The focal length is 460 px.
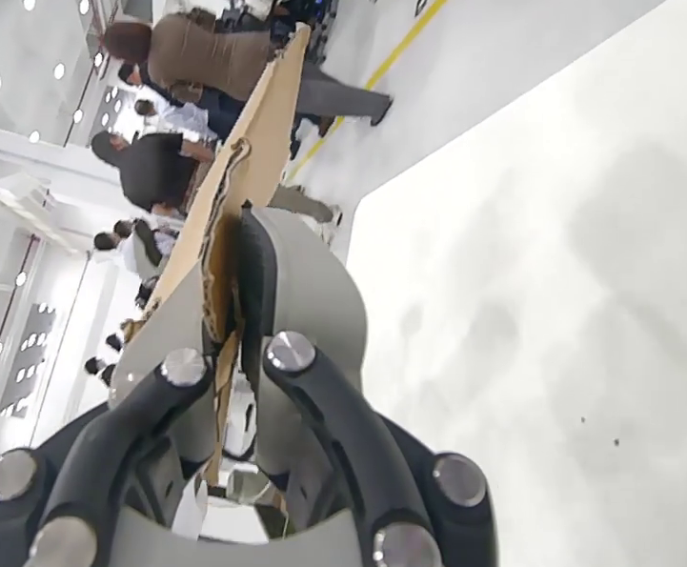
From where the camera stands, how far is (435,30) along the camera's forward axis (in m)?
2.173

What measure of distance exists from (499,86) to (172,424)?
69.37 inches

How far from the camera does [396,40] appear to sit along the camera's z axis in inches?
103.10

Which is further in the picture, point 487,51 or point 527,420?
point 487,51

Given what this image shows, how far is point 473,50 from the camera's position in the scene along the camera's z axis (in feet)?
5.940

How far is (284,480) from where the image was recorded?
0.093 m

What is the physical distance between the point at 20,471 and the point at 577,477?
319 millimetres

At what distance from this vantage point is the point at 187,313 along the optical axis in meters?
0.096

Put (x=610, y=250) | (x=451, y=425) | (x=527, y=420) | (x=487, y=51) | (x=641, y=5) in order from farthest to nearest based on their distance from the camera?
(x=487, y=51), (x=641, y=5), (x=451, y=425), (x=527, y=420), (x=610, y=250)

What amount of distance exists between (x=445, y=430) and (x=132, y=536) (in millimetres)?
407

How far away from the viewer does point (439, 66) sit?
6.713 ft

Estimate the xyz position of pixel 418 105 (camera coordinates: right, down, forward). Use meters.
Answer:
(0.347, -0.837, 2.166)

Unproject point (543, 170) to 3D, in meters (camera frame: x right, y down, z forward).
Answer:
(0.156, -0.090, 0.383)

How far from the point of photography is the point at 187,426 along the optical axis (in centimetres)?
8.1

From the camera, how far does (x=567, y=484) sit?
312 mm

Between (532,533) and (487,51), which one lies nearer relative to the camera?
(532,533)

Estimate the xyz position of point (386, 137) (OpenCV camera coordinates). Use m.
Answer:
(0.216, -0.772, 2.438)

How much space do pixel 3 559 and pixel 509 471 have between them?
14.02 inches

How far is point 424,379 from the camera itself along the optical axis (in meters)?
0.486

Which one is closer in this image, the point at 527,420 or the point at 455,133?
the point at 527,420

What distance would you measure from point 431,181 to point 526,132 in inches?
6.11

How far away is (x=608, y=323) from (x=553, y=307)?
0.047 metres

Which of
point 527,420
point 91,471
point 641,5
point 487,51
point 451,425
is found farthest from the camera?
point 487,51
